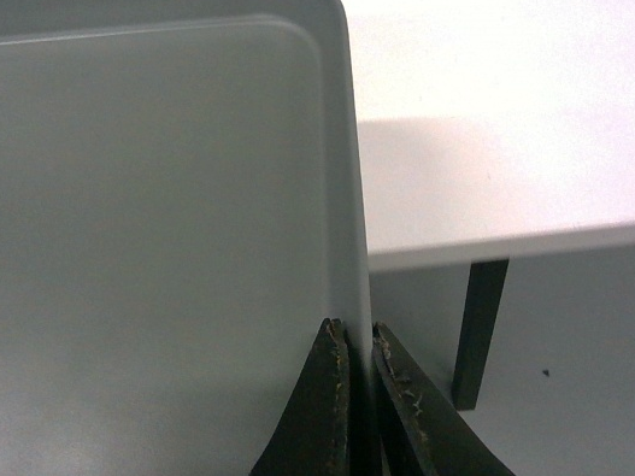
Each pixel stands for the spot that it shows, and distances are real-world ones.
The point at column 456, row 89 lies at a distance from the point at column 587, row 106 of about 7.0 centimeters.
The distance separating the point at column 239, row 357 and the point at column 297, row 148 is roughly 6.1 centimeters.
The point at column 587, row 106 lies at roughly 26.0 centimeters from the camera.
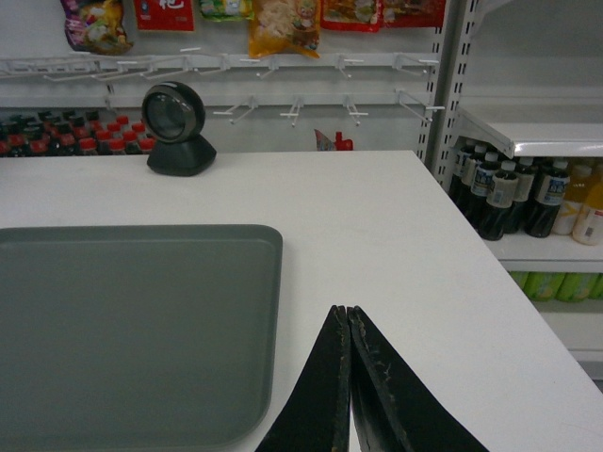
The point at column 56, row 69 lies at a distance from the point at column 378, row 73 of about 87.0 centimeters.
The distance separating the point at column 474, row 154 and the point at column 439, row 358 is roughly 88.7 centimeters.
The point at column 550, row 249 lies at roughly 96.5 centimeters from the camera.
